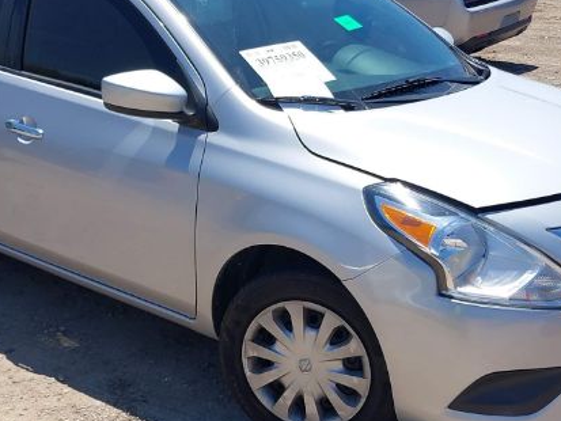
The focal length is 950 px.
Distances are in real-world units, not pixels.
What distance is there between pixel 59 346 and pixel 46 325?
0.25 metres

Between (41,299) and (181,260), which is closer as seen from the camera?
(181,260)

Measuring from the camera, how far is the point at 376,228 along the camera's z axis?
121 inches

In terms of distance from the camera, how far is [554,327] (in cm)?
294

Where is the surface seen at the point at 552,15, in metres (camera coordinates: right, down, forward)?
(4.81, -3.45, 16.68)

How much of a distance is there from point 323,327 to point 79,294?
6.59 feet

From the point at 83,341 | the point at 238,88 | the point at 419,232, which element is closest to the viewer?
the point at 419,232

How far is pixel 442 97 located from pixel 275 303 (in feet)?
3.87

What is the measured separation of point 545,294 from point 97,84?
2.05 metres

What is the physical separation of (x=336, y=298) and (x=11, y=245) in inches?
75.3

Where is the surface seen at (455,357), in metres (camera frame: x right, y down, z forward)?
(0.55, 0.46, 2.97)

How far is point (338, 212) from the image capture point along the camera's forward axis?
3.16 m

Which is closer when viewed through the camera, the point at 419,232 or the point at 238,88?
the point at 419,232

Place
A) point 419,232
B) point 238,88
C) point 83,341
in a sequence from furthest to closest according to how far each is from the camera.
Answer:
point 83,341 → point 238,88 → point 419,232

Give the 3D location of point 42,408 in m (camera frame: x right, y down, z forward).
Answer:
(-0.96, 0.80, 3.84)

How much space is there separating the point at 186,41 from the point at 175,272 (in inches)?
35.1

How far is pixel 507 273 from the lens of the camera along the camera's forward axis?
2.99 metres

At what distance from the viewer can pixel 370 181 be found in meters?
3.18

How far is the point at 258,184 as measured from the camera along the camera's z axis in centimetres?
336

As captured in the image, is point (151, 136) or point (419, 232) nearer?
point (419, 232)

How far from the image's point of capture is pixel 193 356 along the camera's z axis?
4246mm

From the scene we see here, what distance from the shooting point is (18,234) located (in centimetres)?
433

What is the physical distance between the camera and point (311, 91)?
144 inches
